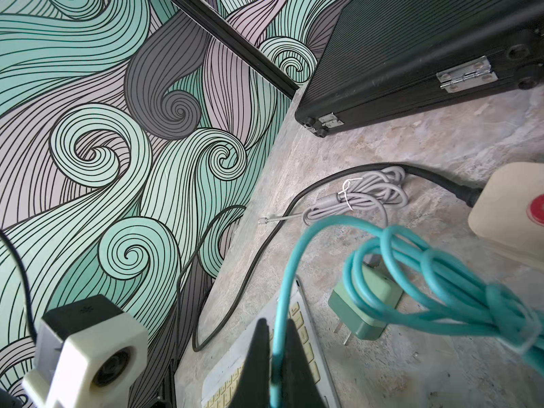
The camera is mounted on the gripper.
What's the distance to the point at x=534, y=224 from the camera position? -> 0.117 meters
In this picture, how far from the camera is the point at x=176, y=284? -> 0.550 meters
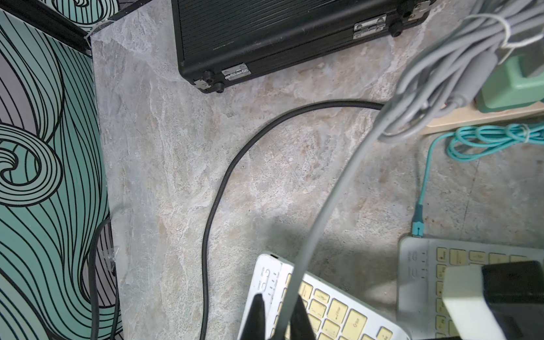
What's the distance to the point at x=391, y=28 from the camera position? -> 0.251 meters
In this picture, how far from the camera is the point at x=536, y=282? -> 0.104 meters
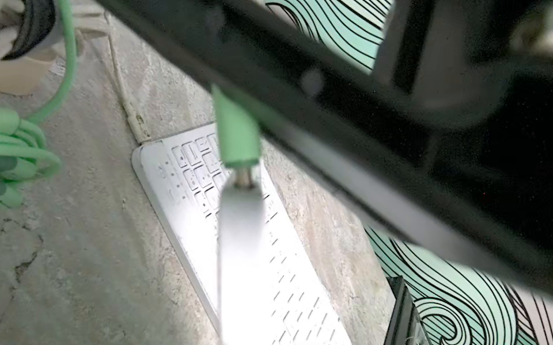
What's the distance to the point at x=74, y=195 from the camera position? -> 0.193 meters
In this picture, how far from the camera is the point at x=48, y=272? -> 0.165 meters
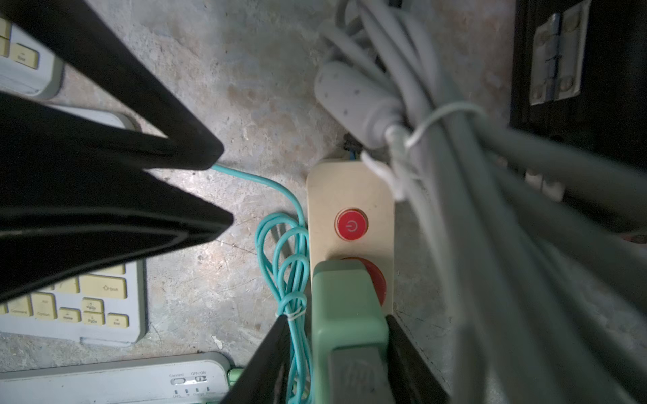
What's the distance to the green charger near x=346, y=300 from the camera position? -> 0.085 meters
In this picture, how far from the camera is the cream power strip near x=349, y=189? -> 0.119 meters
